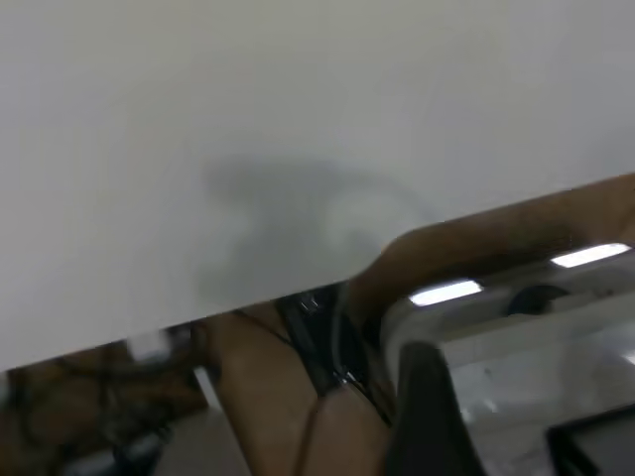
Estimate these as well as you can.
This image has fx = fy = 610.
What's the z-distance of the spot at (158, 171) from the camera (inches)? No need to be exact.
18in
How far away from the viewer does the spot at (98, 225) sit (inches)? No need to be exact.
18in
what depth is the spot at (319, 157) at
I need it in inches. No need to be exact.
18in
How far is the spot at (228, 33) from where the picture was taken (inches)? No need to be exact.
17in
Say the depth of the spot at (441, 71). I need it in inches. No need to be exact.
18in
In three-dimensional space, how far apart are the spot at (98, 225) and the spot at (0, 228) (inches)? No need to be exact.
3in
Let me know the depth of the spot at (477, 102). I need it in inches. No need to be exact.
18in
